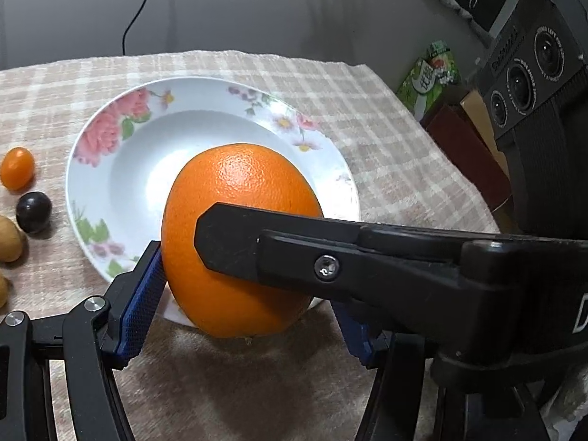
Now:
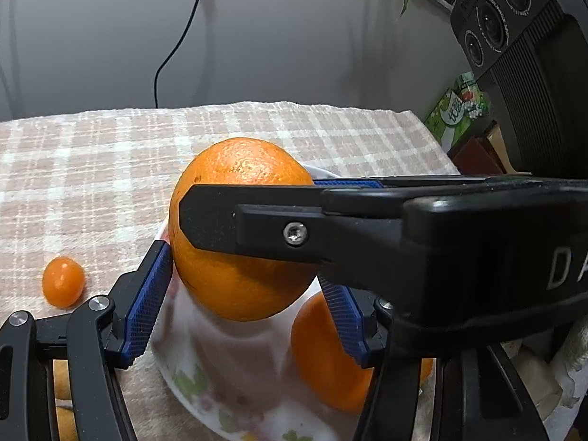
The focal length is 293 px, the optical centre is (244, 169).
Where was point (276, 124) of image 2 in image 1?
[220, 65]
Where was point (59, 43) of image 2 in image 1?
[40, 14]
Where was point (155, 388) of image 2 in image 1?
[74, 259]
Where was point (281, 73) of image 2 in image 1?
[242, 37]
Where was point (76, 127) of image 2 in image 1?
[48, 70]
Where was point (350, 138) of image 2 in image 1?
[293, 79]
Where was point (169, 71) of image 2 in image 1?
[137, 36]
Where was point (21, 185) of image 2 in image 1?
out of view
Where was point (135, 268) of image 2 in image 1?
[76, 162]
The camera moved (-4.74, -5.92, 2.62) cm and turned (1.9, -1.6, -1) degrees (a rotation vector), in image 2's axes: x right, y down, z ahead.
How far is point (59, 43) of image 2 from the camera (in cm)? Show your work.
Match in image 1: (40, 14)
Lens distortion: too large to triangulate
Depth: about 29.4 cm
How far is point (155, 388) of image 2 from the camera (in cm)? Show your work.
Match in image 1: (74, 259)
Lens distortion: too large to triangulate
Depth: about 11.4 cm
